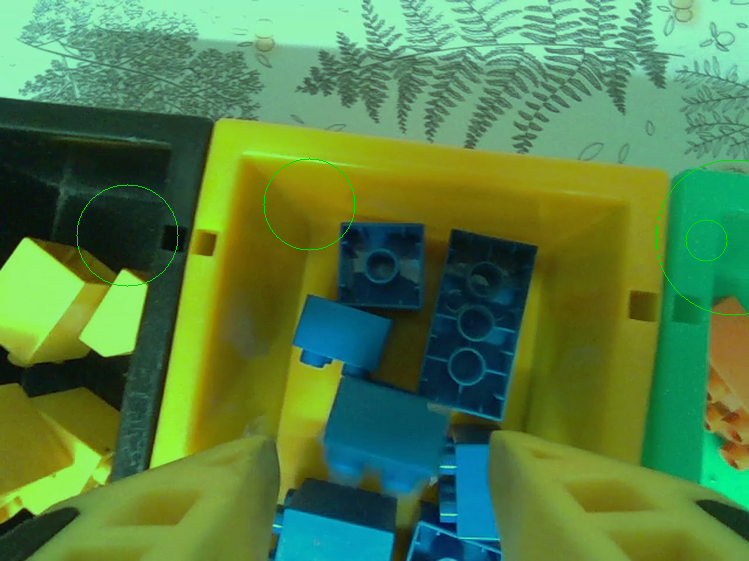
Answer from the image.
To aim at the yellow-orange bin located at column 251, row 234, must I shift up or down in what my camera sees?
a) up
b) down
a
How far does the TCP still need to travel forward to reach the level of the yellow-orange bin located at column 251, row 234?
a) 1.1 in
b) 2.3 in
b
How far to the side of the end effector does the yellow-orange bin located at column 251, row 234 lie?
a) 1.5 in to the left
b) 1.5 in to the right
a
